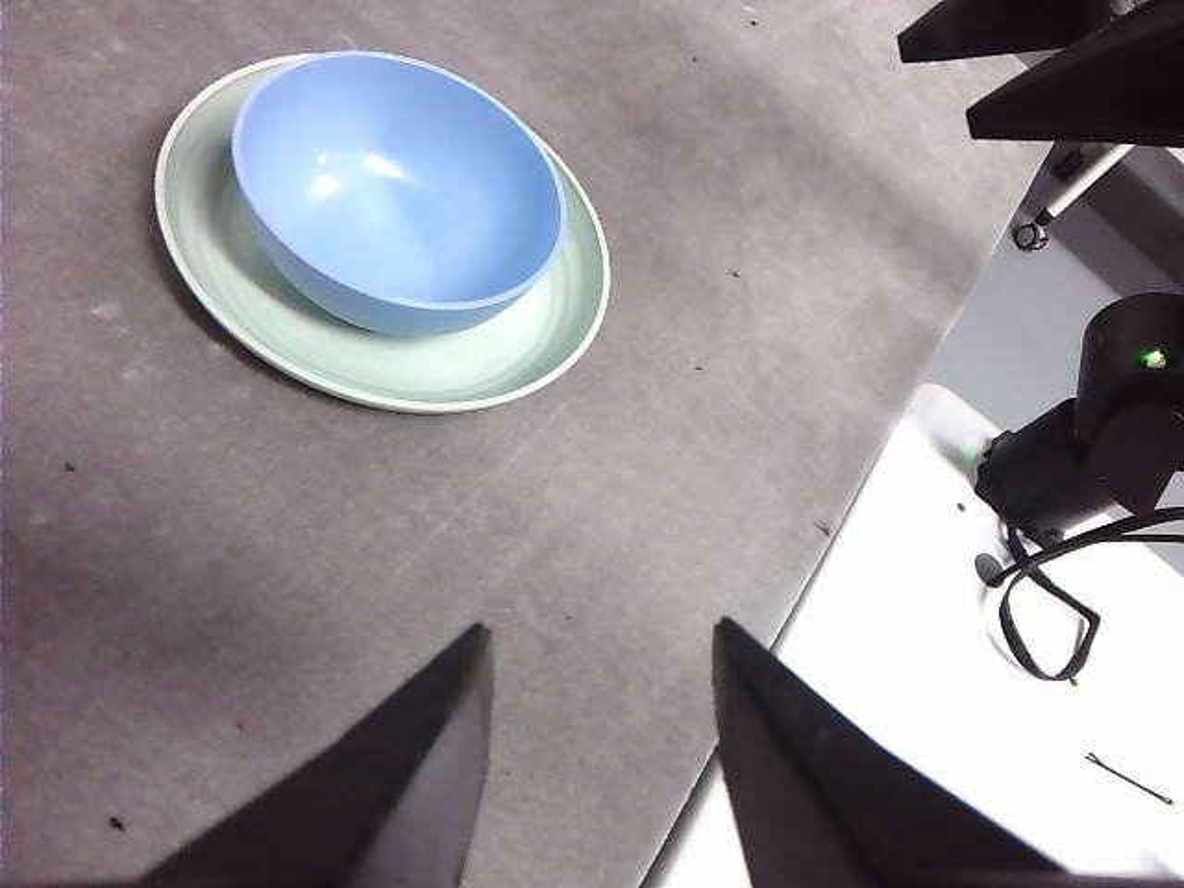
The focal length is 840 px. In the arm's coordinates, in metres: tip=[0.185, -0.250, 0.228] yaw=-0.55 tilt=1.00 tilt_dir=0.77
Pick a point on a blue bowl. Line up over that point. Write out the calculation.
Blue bowl: at (404, 198)
Spot straight below the gripper: (397, 860)
Gap right in the image ≈ -0.038 m
Gap up in the image ≈ 0.285 m
Image right, in the arm's axes = (cos(yaw), sin(yaw)) = (cos(-0.55), sin(-0.55)) = (0.853, -0.523)
Image up, in the arm's axes = (-sin(yaw), cos(yaw)) = (0.523, 0.853)
Move = gap right × image right + gap up × image up = -0.038 × (0.853, -0.523) + 0.285 × (0.523, 0.853) = (0.117, 0.263) m
Target = tip + move = (0.185, -0.250) + (0.117, 0.263) = (0.302, 0.013) m
Distance to move = √(0.117² + 0.263²) = 0.288 m
Lined up before the move (within 0.02 m)? 0.288 ≥ 0.02, so no
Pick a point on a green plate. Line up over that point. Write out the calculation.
Green plate: at (504, 359)
Spot straight below the gripper: (397, 860)
Gap right in the image ≈ 0.019 m
Gap up in the image ≈ 0.211 m
Image right, in the arm's axes = (cos(yaw), sin(yaw)) = (cos(-0.55), sin(-0.55)) = (0.853, -0.523)
Image up, in the arm's axes = (-sin(yaw), cos(yaw)) = (0.523, 0.853)
Move = gap right × image right + gap up × image up = 0.019 × (0.853, -0.523) + 0.211 × (0.523, 0.853) = (0.127, 0.170) m
Target = tip + move = (0.185, -0.250) + (0.127, 0.170) = (0.312, -0.080) m
Distance to move = √(0.127² + 0.170²) = 0.212 m
Lined up before the move (within 0.02 m)? 0.212 ≥ 0.02, so no
